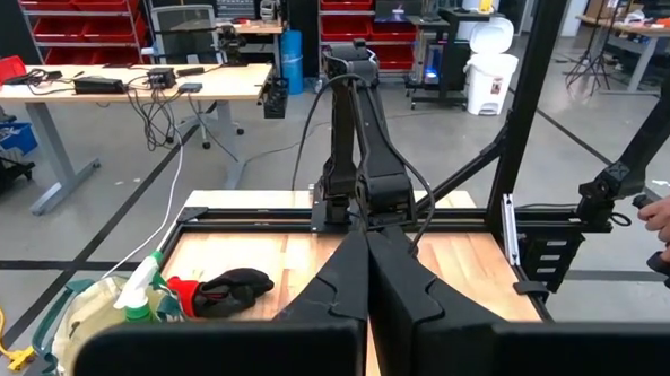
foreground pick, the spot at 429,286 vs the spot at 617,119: spot at 429,286
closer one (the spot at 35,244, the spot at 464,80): spot at 35,244
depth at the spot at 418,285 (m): 0.07
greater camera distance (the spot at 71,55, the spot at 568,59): spot at 568,59
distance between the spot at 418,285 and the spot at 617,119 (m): 5.01
